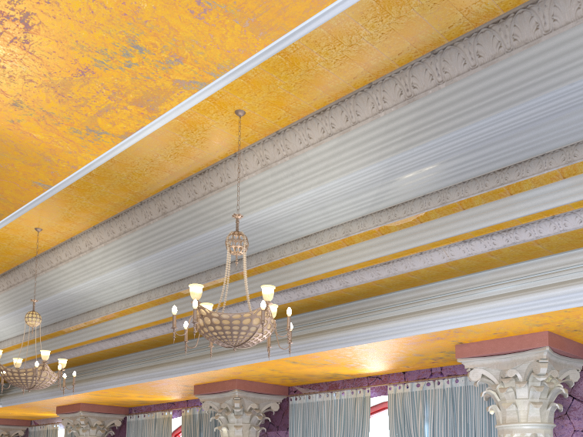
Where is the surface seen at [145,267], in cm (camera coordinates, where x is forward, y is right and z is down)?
(863, -185, 62)

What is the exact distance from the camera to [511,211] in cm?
549

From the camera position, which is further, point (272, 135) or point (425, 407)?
point (425, 407)

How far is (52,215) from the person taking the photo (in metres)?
8.46

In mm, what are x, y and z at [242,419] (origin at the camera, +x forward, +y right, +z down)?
(9666, -761, 2971)

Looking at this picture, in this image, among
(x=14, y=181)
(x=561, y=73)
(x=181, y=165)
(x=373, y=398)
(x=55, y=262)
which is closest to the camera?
(x=14, y=181)

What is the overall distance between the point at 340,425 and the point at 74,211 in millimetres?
4419

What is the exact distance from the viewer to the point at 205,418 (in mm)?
11296

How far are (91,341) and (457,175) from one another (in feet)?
22.4

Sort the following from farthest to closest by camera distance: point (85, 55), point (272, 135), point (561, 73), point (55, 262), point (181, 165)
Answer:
point (55, 262) > point (181, 165) > point (272, 135) > point (561, 73) > point (85, 55)

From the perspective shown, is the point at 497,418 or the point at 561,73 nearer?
the point at 561,73

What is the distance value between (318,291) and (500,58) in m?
3.11

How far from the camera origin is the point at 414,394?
27.2 ft

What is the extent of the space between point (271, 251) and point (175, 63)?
15.7 feet

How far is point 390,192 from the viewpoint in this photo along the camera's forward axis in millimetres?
6187

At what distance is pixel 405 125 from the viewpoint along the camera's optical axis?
18.5 feet

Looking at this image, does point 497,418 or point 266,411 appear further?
point 266,411

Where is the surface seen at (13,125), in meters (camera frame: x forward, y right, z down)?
(3.03, -1.15, -0.36)

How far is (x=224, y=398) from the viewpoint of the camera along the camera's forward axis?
32.0 ft

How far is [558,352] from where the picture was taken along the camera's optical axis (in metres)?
6.52

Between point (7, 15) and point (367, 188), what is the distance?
13.8 feet

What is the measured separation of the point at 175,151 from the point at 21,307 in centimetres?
533

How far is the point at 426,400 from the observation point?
8.15m
